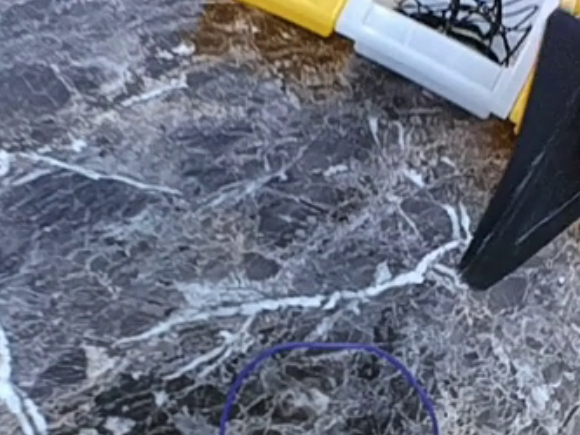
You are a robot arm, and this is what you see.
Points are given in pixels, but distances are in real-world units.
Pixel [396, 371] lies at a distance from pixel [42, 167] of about 0.197 meters.
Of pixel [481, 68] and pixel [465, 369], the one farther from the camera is pixel [481, 68].
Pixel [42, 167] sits 0.284 meters from the camera.
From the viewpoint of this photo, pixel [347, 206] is 0.307 meters away.
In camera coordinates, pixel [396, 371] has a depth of 0.249 meters.
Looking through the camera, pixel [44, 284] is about 0.241 meters away.
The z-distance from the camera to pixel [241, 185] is 0.301 meters.
